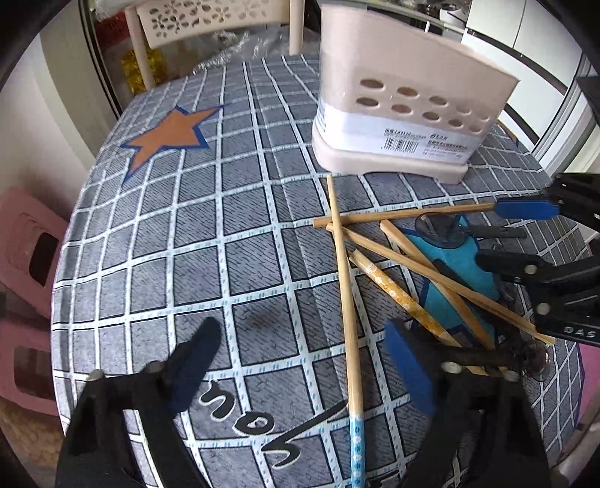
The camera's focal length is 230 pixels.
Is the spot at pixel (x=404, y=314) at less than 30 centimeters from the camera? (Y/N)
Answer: Y.
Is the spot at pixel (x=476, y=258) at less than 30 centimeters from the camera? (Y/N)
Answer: Y.
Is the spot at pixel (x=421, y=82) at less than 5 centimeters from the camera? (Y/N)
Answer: N.
